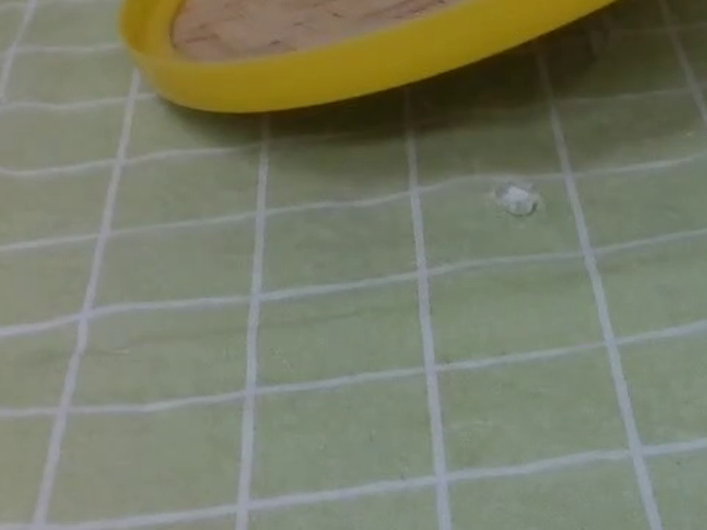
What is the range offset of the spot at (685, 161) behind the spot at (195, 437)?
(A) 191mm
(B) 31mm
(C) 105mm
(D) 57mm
D
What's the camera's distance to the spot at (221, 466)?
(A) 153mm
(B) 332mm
B
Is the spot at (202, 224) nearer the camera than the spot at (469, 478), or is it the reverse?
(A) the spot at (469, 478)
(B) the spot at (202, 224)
A
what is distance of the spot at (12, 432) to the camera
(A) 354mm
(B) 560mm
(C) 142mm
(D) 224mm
A
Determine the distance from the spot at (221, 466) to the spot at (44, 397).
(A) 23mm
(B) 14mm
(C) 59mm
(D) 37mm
C
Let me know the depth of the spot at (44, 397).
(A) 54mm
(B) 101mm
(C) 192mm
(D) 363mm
D
